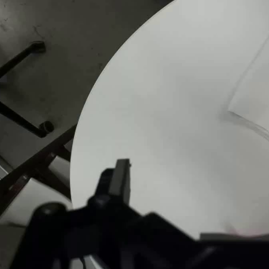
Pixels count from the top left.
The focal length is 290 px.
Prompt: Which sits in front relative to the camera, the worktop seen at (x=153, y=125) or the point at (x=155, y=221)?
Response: Checking the worktop seen at (x=153, y=125) against the point at (x=155, y=221), the one with less depth is the point at (x=155, y=221).

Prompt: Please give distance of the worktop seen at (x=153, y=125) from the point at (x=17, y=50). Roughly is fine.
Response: The point at (x=17, y=50) lies at a distance from the worktop seen at (x=153, y=125) of about 1.1 m.

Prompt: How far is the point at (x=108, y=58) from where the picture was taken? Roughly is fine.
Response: The point at (x=108, y=58) lies at roughly 1.3 m from the camera.

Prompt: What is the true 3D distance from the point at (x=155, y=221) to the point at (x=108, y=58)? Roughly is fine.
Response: As the crow flies, the point at (x=155, y=221) to the point at (x=108, y=58) is 1.3 m.

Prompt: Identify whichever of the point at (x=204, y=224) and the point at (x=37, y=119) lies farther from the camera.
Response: Given the point at (x=204, y=224) and the point at (x=37, y=119), the farther one from the lens is the point at (x=37, y=119).

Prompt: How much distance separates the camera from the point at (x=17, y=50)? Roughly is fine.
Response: From the lens, the point at (x=17, y=50) is about 1.4 m away.

